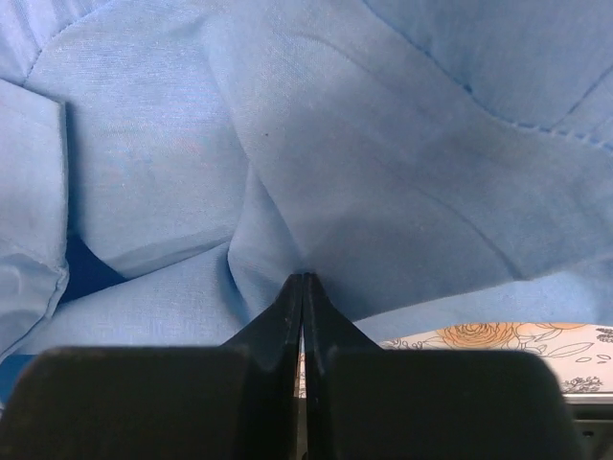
Query: Range to point column 469, row 288? (Unit: millimetres) Just the number.
Result: 141
Query: Is point column 387, row 315 out past 200 mm from the camera?
Result: No
Query: Guess how far point column 460, row 89 is from the lens. (Unit: millimetres) Just the number.
Result: 110
Query: Looking at this photo, what's the depth of point column 587, row 157? (Unit: millimetres) Just the number.
Result: 113
Query: How far is point column 154, row 101 away from point column 587, row 157? (Unit: millimetres) Just the number.
Result: 138
Query: How far do you reckon point column 387, row 315 is from point column 495, row 162? (Unit: millimetres) Just the number.
Result: 74
